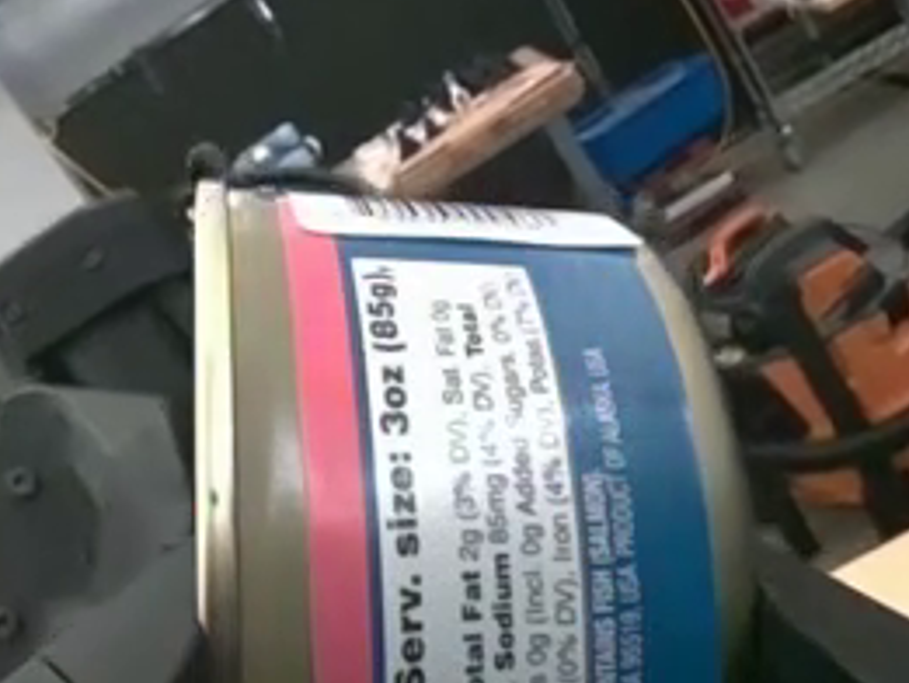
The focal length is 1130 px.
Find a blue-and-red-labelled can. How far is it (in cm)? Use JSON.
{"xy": [475, 507], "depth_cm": 8.4}
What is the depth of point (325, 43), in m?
4.55
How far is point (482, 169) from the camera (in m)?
2.98
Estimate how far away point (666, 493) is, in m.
0.09
